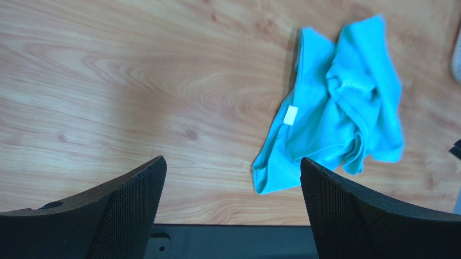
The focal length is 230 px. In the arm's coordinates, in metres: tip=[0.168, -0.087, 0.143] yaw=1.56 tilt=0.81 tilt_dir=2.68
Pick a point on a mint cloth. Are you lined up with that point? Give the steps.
Mint cloth: at (344, 94)
Where the gripper would land if lowered straight down: (182, 128)
Gap right in the picture ≈ 0.223 m
Gap up in the picture ≈ 0.042 m
Picture right, in the arm's axes = (cos(yaw), sin(yaw)) = (cos(1.56), sin(1.56)) = (0.011, 1.000)
Picture up, in the arm's axes = (-sin(yaw), cos(yaw)) = (-1.000, 0.011)
Move = gap right × picture right + gap up × picture up = 0.223 × (0.011, 1.000) + 0.042 × (-1.000, 0.011) = (-0.040, 0.223) m
Goal = tip + move = (0.168, -0.087) + (-0.040, 0.223) = (0.128, 0.136) m
Length of the move = √((-0.040)² + 0.223²) = 0.227 m
Lined up (within 0.02 m)? 0.227 ≥ 0.02, so no
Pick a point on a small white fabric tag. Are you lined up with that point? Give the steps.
Small white fabric tag: at (290, 115)
Where the gripper would land if lowered straight down: (182, 128)
Gap right in the picture ≈ 0.145 m
Gap up in the picture ≈ 0.013 m
Picture right, in the arm's axes = (cos(yaw), sin(yaw)) = (cos(1.56), sin(1.56)) = (0.011, 1.000)
Picture up, in the arm's axes = (-sin(yaw), cos(yaw)) = (-1.000, 0.011)
Move = gap right × picture right + gap up × picture up = 0.145 × (0.011, 1.000) + 0.013 × (-1.000, 0.011) = (-0.011, 0.145) m
Goal = tip + move = (0.168, -0.087) + (-0.011, 0.145) = (0.157, 0.058) m
Length of the move = √((-0.011)² + 0.145²) = 0.145 m
Lined up (within 0.02 m)? 0.145 ≥ 0.02, so no
